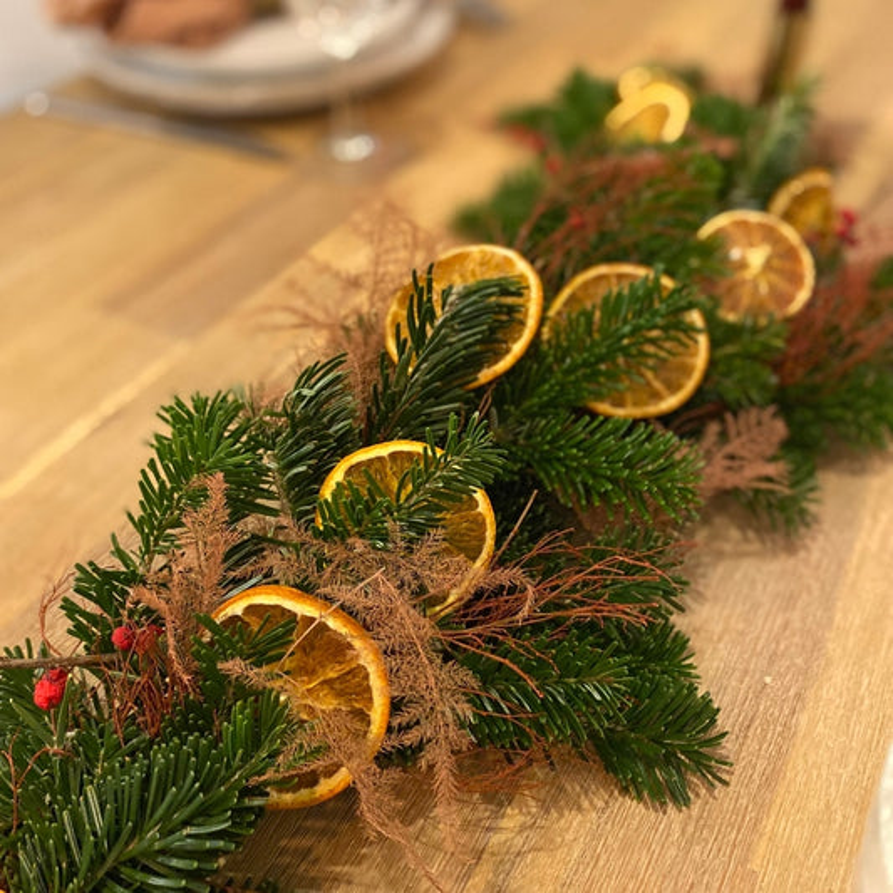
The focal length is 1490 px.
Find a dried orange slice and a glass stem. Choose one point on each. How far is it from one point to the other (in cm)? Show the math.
Dried orange slice: at (319, 679), depth ≈ 50.4 cm
Glass stem: at (347, 119), depth ≈ 92.3 cm
Offset in the image plane ≈ 28.2 cm
Depth offset = 92.3 − 50.4 = 41.9 cm
Total distance = √(offset in the image plane² + depth offset²) = √(28.2² + 41.9²) = 50.5 cm
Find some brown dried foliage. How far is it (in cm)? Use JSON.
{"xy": [176, 615], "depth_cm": 50.6}
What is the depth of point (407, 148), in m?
0.925
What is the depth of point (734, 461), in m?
0.612
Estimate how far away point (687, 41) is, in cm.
103.9
